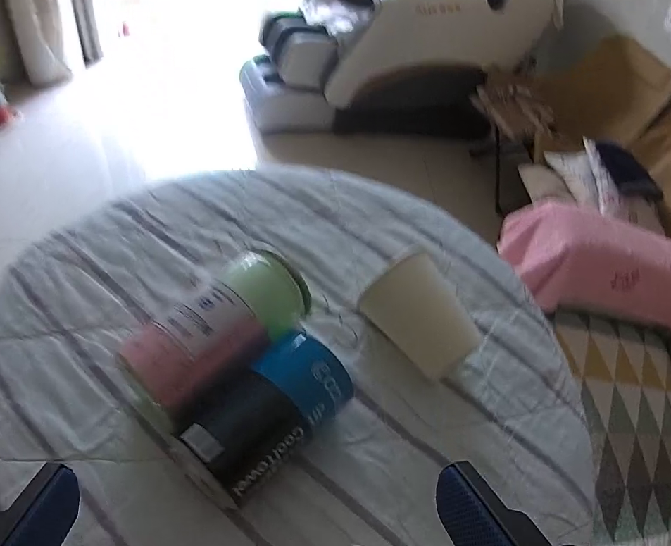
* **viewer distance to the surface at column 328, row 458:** 27.7 centimetres
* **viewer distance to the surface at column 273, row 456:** 22.8 centimetres
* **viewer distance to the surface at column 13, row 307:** 30.1 centimetres
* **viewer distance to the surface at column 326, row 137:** 178.7 centimetres
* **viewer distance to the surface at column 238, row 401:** 23.6 centimetres
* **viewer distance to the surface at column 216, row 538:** 22.7 centimetres
